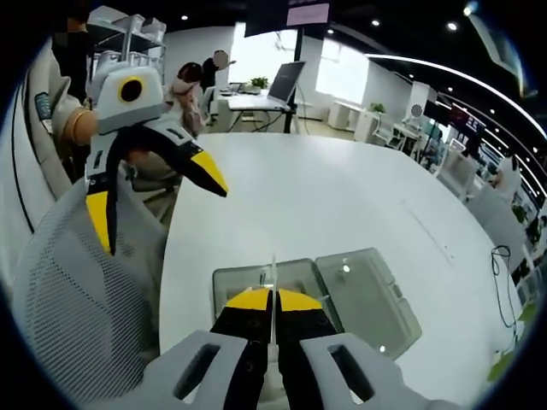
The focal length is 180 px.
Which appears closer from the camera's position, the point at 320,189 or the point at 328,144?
the point at 320,189

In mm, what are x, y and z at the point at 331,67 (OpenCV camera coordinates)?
(1530, -3806, 3560)

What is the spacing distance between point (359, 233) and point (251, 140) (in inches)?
19.27

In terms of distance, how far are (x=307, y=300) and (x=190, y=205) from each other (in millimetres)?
295

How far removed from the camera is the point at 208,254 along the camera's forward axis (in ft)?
0.796

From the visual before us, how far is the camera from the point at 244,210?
1.065 feet

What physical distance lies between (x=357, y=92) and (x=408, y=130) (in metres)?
2.072

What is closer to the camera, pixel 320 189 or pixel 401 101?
pixel 320 189

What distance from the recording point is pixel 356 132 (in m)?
3.463

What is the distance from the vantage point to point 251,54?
3147mm

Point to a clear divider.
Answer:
[273,275]

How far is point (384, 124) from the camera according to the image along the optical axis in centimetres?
278.5

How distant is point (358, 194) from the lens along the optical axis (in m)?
0.419

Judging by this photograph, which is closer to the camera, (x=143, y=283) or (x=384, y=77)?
(x=143, y=283)

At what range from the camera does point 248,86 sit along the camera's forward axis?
8.522 feet

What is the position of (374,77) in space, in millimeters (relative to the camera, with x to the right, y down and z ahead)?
(2975, -3893, 3651)

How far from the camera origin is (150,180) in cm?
91.6

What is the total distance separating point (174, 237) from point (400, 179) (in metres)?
0.716
